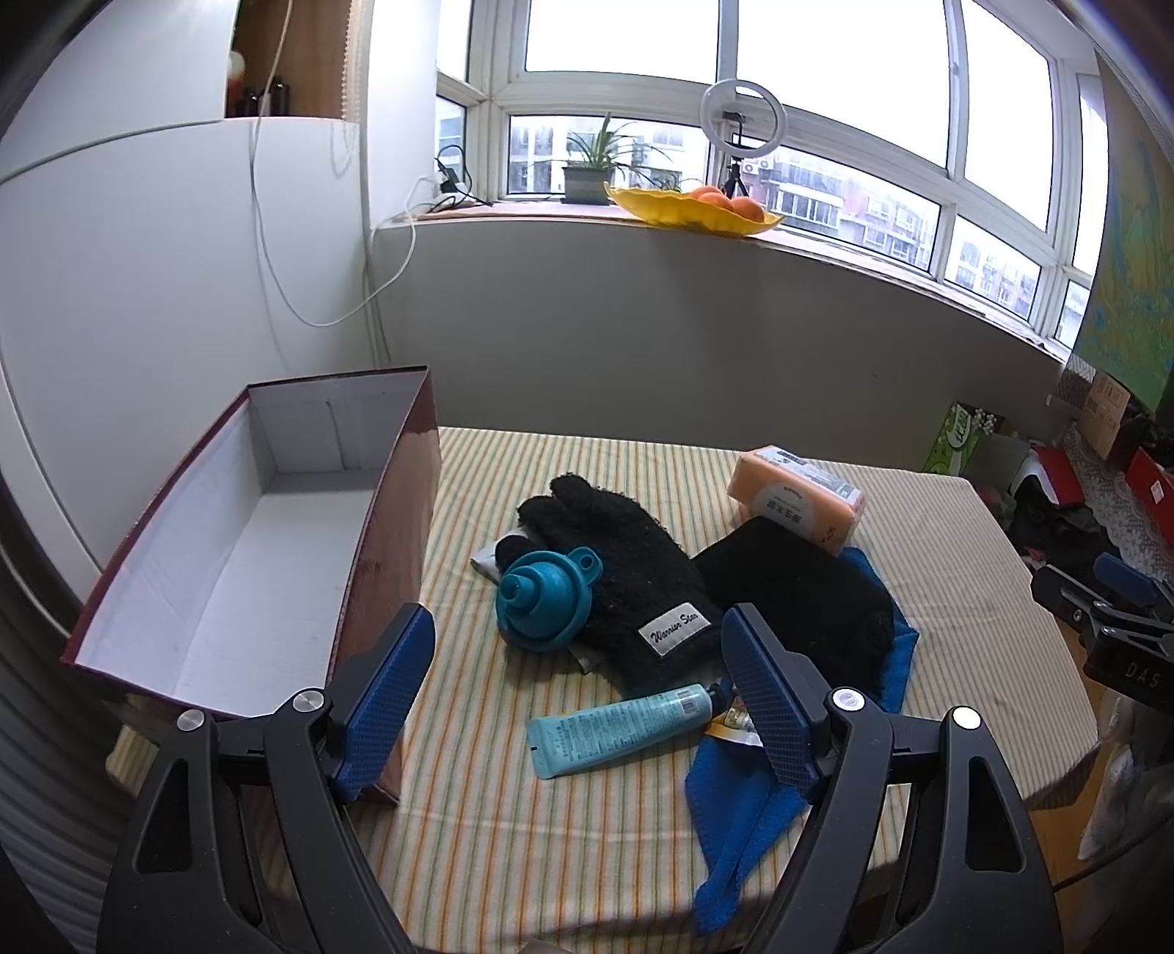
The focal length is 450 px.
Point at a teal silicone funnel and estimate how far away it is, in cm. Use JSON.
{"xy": [544, 591], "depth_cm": 24.8}
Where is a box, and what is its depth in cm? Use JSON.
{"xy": [271, 561], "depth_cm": 29.6}
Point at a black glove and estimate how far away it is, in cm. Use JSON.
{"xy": [654, 621], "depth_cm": 26.0}
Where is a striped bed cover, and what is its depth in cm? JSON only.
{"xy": [486, 859], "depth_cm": 16.2}
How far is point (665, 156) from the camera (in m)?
1.053
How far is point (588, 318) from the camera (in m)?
0.677
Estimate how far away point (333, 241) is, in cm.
53.0
